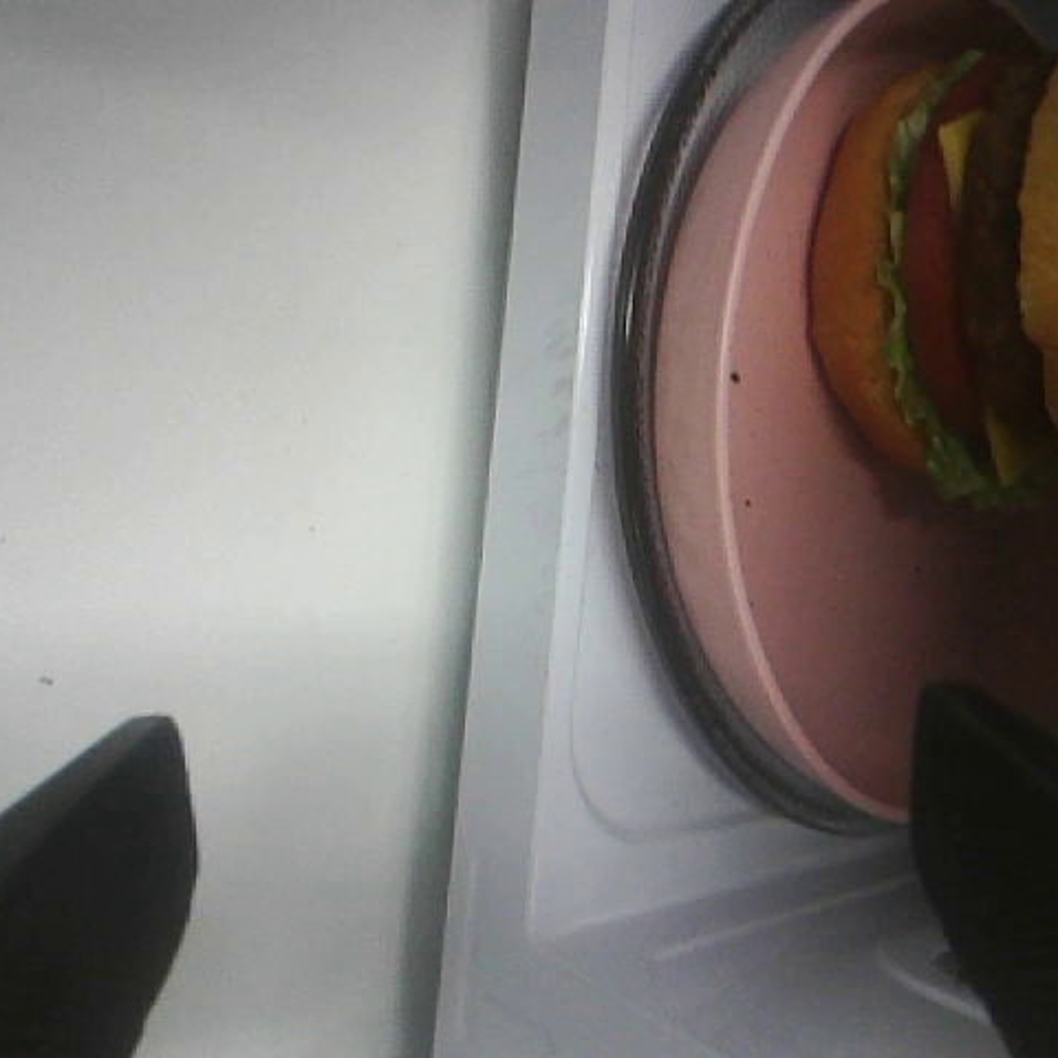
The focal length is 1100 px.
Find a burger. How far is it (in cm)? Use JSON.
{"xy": [1030, 236], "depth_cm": 24.1}
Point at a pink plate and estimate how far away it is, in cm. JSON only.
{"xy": [838, 589], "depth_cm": 30.4}
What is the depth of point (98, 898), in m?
0.101
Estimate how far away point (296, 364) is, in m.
0.236
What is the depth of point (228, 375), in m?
0.226
